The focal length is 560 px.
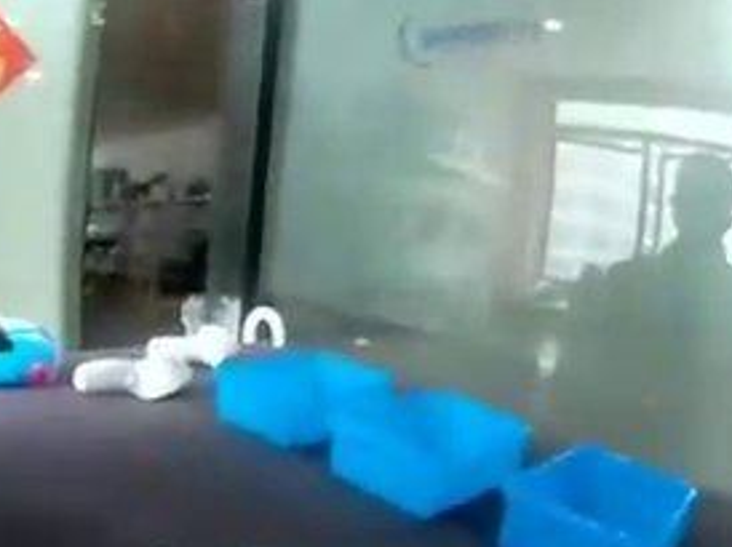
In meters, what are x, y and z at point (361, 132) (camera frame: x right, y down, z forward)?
(0.000, -0.231, 0.909)

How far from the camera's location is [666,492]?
1.316 ft

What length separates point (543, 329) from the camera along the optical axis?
2.313 feet

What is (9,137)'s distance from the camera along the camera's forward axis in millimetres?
1491

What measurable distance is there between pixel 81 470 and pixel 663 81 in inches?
29.15

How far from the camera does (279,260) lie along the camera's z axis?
3.405 feet

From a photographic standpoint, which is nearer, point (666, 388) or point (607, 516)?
point (607, 516)

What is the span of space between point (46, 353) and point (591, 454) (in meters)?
0.576

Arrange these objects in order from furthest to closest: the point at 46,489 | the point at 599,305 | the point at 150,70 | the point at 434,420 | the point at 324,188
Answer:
1. the point at 150,70
2. the point at 324,188
3. the point at 599,305
4. the point at 434,420
5. the point at 46,489

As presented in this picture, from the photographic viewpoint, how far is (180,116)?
138.6 centimetres

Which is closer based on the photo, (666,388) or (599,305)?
(666,388)

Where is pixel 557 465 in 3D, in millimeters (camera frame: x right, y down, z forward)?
(158, 144, 420)

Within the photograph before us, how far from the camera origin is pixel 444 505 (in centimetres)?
40.0

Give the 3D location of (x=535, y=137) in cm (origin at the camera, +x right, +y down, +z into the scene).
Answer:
(22.7, -18.5, 71.6)

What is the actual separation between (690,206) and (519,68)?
287 mm

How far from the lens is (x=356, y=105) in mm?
913

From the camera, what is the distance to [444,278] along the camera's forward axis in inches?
31.74

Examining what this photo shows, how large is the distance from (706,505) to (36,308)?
5.965 ft

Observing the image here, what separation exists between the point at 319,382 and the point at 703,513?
1.503 feet

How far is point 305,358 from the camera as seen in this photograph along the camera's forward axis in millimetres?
657

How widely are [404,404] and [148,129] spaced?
1268 millimetres

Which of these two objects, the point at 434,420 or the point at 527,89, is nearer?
the point at 434,420

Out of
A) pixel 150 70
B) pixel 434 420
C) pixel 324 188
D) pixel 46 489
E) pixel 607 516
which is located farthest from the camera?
pixel 150 70
